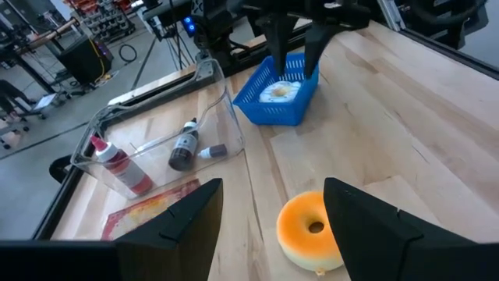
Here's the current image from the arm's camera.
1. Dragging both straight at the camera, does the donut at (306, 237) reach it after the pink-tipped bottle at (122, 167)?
No.
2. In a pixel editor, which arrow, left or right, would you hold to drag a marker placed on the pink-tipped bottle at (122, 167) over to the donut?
Right.
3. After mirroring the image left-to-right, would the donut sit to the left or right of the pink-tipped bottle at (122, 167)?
Left.
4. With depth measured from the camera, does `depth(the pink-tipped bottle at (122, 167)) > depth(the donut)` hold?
Yes.
